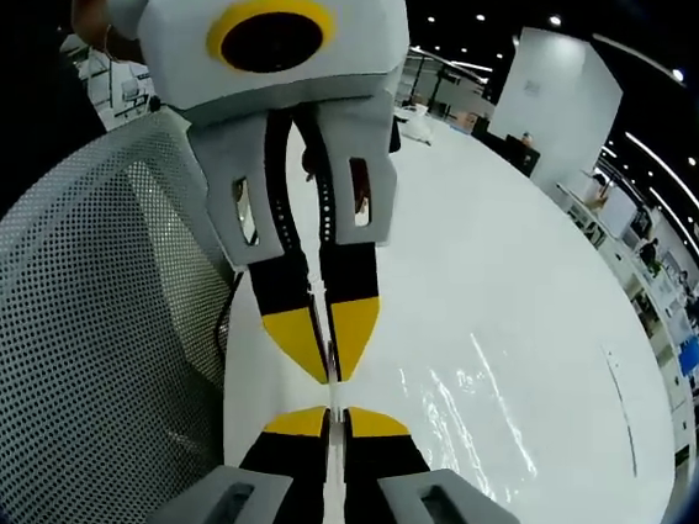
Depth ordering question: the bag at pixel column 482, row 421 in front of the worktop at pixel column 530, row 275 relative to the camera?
yes
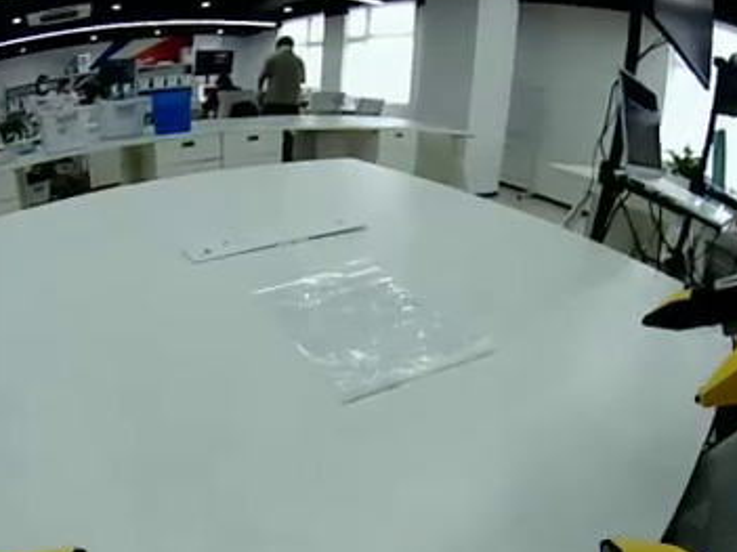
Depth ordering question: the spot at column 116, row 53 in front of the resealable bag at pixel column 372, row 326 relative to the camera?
no
